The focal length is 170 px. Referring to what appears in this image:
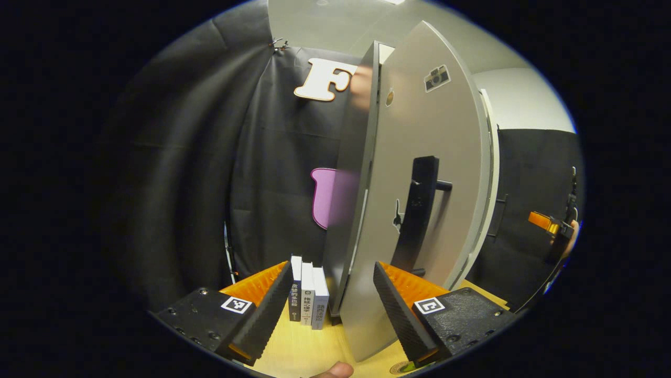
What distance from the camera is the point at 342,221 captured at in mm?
335

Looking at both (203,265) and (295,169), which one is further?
(295,169)

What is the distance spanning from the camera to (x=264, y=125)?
1.660 feet

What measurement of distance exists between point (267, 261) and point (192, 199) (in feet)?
1.275

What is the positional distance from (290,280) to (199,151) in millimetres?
422

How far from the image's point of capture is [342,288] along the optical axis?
275 millimetres

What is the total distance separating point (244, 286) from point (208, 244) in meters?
0.439

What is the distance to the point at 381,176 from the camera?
22.4 cm

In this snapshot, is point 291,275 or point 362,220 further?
point 362,220

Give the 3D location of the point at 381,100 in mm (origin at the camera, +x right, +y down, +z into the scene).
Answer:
(80, -180, 242)

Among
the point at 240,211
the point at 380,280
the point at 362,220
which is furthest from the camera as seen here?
the point at 240,211

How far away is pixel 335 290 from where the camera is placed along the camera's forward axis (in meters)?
0.289

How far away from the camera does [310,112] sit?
52.5 centimetres

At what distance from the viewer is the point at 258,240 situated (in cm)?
53.1

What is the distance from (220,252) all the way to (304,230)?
12.36 inches

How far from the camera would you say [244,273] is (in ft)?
1.630

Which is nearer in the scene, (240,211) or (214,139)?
(214,139)

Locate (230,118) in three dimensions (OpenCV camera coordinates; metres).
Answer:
(-0.321, -0.255, 0.395)

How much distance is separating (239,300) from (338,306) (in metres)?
0.305

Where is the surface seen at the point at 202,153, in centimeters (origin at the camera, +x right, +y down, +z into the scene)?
(-34.9, -11.7, 32.9)

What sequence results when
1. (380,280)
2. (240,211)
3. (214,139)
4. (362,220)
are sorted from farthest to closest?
(240,211), (214,139), (362,220), (380,280)

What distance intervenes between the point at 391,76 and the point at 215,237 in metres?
0.621

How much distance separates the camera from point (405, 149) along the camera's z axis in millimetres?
171
